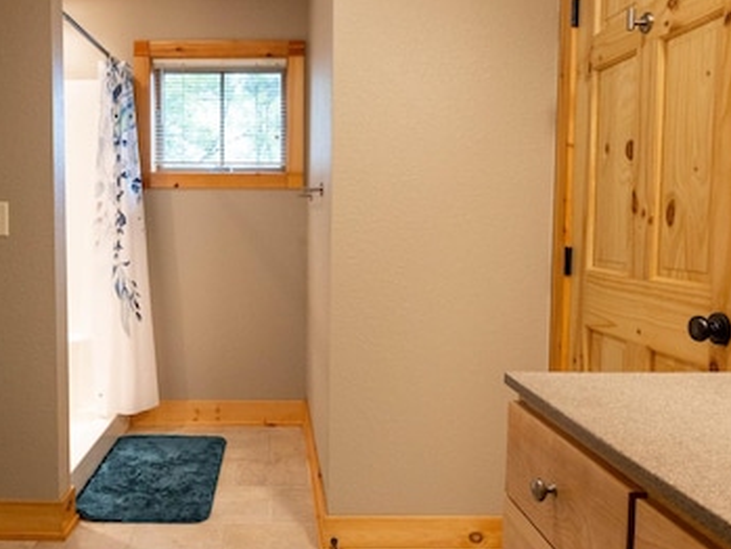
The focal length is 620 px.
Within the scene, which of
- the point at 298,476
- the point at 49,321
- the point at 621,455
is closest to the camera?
the point at 621,455

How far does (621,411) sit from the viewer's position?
93 centimetres

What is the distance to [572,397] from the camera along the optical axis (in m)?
0.99

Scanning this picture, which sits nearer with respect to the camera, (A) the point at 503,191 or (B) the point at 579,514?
(B) the point at 579,514

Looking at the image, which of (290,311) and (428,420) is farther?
(290,311)

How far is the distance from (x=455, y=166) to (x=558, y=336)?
646mm

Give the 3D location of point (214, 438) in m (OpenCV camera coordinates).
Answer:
(-0.80, 0.86, 3.16)

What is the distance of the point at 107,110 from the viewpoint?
9.41ft

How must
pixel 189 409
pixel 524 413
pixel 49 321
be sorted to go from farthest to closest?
pixel 189 409 > pixel 49 321 > pixel 524 413

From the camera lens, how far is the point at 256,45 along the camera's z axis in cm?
328

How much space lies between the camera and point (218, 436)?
3.21m

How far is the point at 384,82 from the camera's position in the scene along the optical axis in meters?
2.05

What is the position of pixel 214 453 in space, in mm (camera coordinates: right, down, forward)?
(-753, 880, 2966)

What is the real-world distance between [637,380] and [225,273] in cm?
256

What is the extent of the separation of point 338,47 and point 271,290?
1669 mm

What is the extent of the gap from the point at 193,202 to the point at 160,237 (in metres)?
0.27

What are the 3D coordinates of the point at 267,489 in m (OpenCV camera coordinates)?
(-0.44, 0.92, 2.63)

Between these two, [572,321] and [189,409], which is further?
[189,409]

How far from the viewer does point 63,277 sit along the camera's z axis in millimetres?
2124

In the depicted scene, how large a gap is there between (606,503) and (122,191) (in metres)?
2.67

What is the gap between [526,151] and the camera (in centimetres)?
216

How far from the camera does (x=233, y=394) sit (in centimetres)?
343

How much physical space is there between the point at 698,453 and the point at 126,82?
293 centimetres
